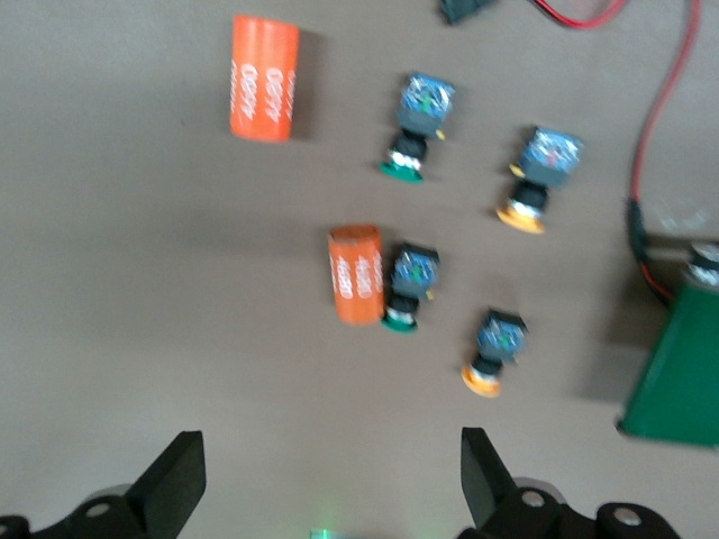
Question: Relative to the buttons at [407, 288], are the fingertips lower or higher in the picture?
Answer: Lower.

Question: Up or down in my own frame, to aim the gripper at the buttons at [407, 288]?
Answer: up

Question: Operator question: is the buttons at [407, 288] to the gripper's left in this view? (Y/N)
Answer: N.

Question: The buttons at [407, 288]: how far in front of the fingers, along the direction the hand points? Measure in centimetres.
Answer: 22.8

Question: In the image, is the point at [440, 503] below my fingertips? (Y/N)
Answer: Y.

